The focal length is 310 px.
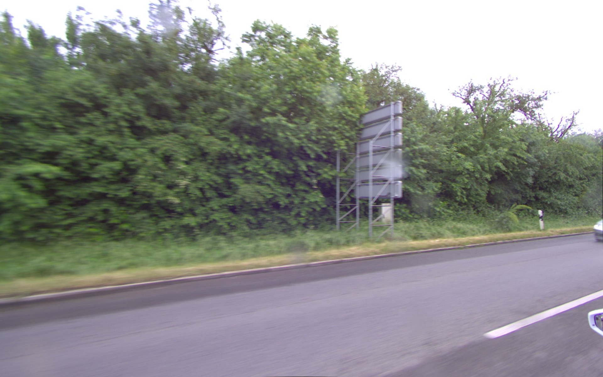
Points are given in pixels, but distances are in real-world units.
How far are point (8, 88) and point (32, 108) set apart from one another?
0.96 metres

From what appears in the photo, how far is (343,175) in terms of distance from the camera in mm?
12377

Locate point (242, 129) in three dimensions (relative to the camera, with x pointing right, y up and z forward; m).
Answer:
(-2.17, 2.07, 10.93)

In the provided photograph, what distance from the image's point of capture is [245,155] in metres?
10.7

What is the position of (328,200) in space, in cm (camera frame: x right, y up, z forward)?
(106, -39, 1297)

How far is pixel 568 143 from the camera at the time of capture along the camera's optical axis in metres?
21.5

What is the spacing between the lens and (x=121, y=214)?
9.06 meters

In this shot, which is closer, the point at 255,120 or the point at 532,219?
the point at 255,120

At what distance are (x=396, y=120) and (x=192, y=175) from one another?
7209mm

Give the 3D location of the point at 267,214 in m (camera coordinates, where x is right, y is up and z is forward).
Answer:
(-1.35, -0.83, 11.32)

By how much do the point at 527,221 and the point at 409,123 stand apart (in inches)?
373

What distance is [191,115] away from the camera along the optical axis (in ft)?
34.7

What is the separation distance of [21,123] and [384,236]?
35.9 feet

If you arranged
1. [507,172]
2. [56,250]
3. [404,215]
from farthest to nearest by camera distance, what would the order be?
[507,172] > [404,215] > [56,250]

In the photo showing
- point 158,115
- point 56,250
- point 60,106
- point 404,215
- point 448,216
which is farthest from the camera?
point 448,216

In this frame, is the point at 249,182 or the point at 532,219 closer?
the point at 249,182

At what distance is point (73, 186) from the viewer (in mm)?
8625

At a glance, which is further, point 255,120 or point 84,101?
point 255,120

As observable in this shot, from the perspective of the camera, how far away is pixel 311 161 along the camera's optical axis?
11828mm

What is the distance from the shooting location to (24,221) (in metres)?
7.54

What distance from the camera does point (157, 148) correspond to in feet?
30.5

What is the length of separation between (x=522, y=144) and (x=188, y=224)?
67.7 feet

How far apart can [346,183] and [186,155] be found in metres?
6.78
